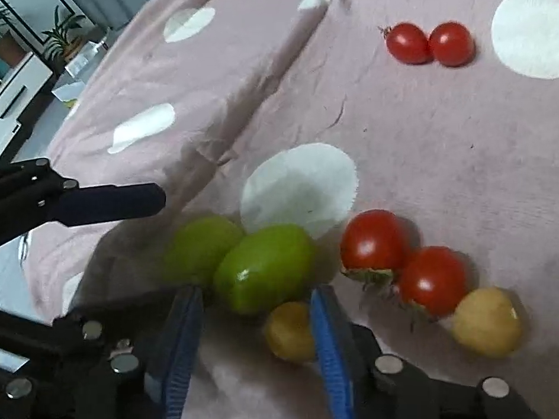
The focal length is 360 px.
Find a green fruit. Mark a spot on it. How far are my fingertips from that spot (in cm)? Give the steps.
Where the fingertips would meet: pixel (263, 304), depth ≈ 12.9 cm
Green fruit: pixel (266, 270), depth ≈ 14.6 cm
Forward = object depth − fingertip depth = 14.6 − 12.9 = 1.7 cm
Right of the fingertips ≈ 0.1 cm
Down from the fingertips ≈ -1.0 cm
Distance = √(forward² + right² + down²) = √(1.7² + 0.1² + (-1.0)²) = 2.0 cm
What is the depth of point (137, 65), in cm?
39.4
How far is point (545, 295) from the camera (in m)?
0.112
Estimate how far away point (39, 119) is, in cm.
174.6
